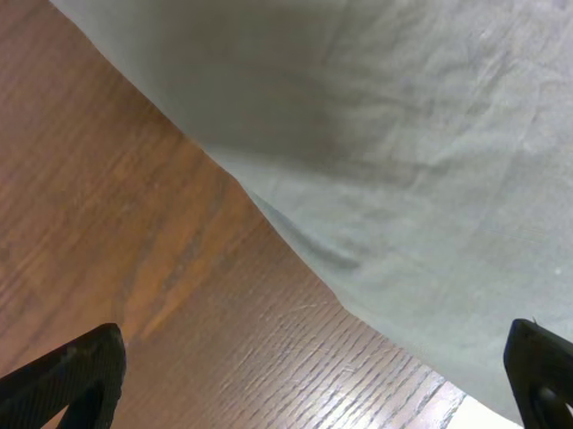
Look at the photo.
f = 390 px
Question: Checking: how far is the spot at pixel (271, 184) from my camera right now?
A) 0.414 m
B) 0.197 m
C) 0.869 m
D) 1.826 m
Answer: B) 0.197 m

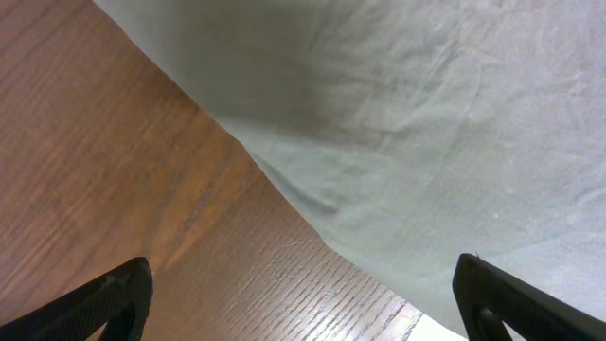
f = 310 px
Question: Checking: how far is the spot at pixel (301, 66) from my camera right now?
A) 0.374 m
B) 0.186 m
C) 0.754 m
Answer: B) 0.186 m

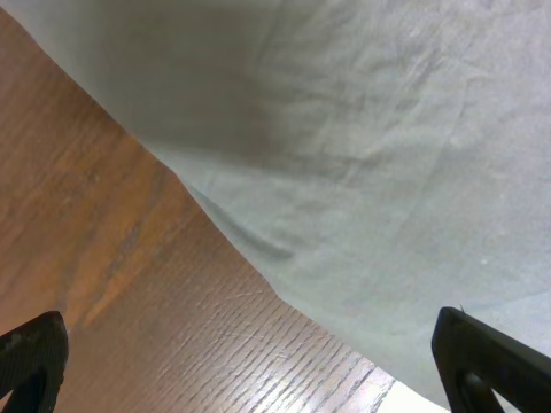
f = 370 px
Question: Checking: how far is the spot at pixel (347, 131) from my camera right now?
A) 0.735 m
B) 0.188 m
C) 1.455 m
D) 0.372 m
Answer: B) 0.188 m

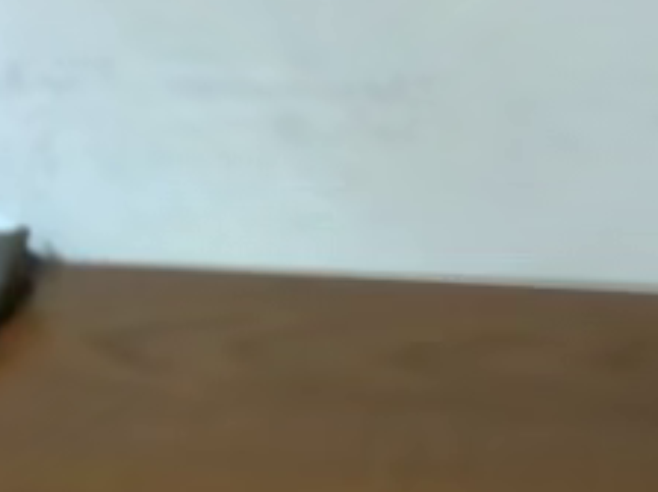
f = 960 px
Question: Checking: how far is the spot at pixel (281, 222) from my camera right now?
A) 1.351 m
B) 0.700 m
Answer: B) 0.700 m

